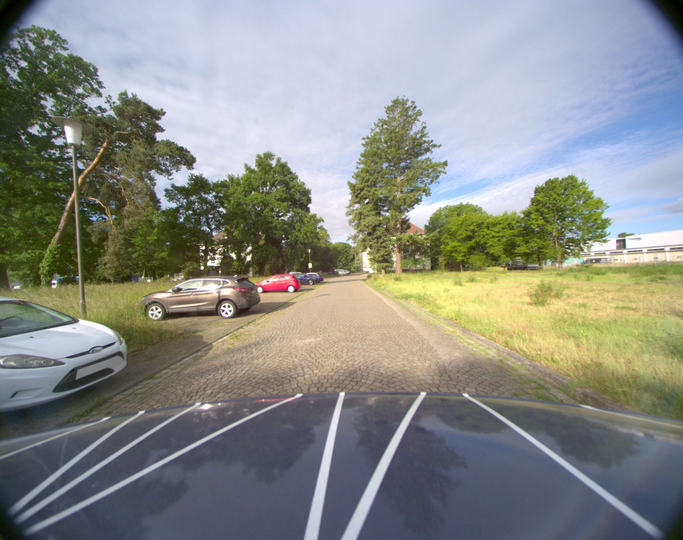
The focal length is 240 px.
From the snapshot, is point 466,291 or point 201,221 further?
point 201,221

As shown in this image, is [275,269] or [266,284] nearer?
[266,284]

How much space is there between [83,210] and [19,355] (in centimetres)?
3679

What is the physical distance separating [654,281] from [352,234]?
1449 inches

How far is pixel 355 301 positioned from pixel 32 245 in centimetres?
3702

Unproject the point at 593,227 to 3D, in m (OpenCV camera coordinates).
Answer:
(26.14, -4.68, 25.06)

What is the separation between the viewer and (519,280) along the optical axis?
65.1ft

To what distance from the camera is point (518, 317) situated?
7.18m

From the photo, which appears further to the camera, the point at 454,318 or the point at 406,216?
the point at 406,216

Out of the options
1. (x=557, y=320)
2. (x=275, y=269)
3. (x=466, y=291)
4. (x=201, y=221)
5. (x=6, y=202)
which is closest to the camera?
(x=557, y=320)

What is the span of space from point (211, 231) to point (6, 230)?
66.1ft

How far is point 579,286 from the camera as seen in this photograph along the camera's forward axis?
529 inches

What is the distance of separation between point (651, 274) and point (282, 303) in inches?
969

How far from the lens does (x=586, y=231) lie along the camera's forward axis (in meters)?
25.6

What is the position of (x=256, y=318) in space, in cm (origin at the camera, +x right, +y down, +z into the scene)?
(-340, 180, 944)

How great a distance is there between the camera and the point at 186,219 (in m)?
36.4

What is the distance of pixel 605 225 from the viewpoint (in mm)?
24246

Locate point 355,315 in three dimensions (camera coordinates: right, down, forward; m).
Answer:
(0.45, 1.52, 8.48)

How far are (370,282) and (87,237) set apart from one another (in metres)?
33.0

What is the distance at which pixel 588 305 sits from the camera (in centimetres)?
812

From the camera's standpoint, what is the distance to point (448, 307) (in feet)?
28.8

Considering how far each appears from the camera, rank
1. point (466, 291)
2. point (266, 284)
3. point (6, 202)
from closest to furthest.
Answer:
point (466, 291)
point (266, 284)
point (6, 202)

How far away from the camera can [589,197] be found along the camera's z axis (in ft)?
87.3
